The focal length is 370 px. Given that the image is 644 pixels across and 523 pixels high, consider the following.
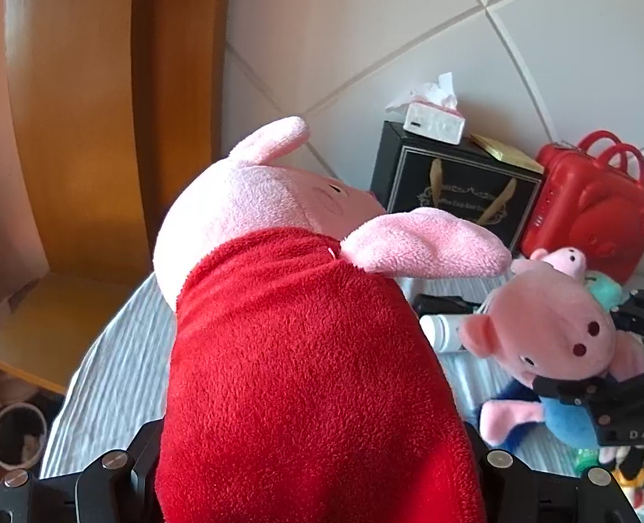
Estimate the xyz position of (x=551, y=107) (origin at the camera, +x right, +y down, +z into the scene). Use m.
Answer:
(0.450, -0.311, 0.570)

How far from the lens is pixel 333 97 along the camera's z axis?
621 mm

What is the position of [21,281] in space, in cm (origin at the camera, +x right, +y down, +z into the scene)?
(-90.3, 3.8, 82.3)

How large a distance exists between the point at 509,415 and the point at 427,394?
0.24 metres

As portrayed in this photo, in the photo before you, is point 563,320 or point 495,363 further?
point 495,363

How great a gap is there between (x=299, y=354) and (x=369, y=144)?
0.65 metres

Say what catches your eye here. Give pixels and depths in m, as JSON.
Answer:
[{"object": "red pig", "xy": [310, 389], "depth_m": 0.073}, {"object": "blue pig", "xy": [547, 336], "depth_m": 0.191}, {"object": "bed", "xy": [109, 377], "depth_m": 0.340}]

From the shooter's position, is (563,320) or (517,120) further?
(517,120)

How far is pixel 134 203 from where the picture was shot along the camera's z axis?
0.60m

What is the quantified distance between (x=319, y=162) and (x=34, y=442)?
1.09 meters

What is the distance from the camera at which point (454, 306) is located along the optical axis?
452 mm

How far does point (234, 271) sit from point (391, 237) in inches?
1.82

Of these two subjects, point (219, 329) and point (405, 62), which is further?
point (405, 62)

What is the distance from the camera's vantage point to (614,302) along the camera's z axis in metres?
0.42

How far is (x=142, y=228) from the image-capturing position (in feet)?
2.08

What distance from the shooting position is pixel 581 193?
0.49 meters

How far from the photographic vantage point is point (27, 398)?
869 mm

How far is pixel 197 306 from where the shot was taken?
0.312ft
